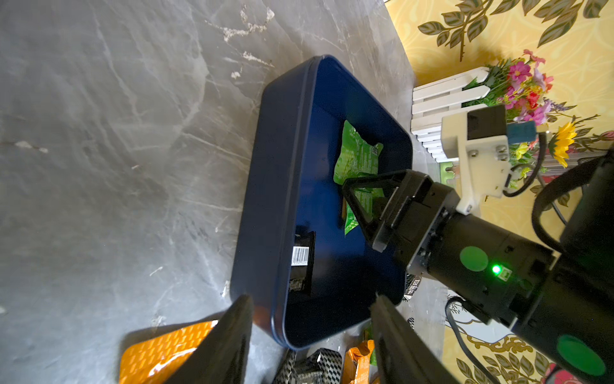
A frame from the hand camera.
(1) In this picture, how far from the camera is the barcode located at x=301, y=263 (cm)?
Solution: 19.1
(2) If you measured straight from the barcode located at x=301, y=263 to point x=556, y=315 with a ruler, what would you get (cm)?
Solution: 16.0
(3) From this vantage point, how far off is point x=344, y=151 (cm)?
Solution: 24.8
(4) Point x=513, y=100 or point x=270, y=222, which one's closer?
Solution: point x=270, y=222
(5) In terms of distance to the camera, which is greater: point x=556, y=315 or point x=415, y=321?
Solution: point x=415, y=321
